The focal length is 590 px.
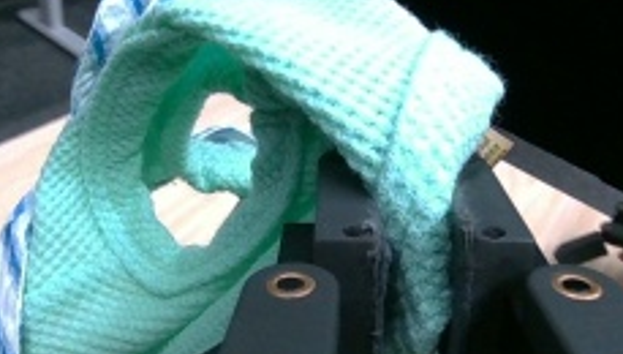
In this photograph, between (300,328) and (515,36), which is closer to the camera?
(300,328)

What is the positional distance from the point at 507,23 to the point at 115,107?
1083 millimetres

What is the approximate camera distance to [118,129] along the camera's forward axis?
131 mm

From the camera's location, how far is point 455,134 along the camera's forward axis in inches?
3.42

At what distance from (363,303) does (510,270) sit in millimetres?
20

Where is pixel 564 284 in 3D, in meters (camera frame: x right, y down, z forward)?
(0.031, 0.013, 0.071)

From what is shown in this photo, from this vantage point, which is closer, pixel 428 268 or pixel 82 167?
pixel 428 268

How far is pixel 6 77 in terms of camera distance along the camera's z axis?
170.5 centimetres

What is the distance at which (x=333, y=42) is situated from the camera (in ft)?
0.304

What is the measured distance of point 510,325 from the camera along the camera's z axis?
76mm

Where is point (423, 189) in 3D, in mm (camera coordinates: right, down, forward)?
(16, 2, 84)

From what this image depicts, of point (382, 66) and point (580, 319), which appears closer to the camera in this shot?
point (580, 319)

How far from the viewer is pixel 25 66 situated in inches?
69.36

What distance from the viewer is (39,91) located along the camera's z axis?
1.688m

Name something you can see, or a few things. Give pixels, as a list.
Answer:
- green cloth (314, 142)

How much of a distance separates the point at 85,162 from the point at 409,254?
8.0 centimetres

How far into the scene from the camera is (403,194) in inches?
3.33
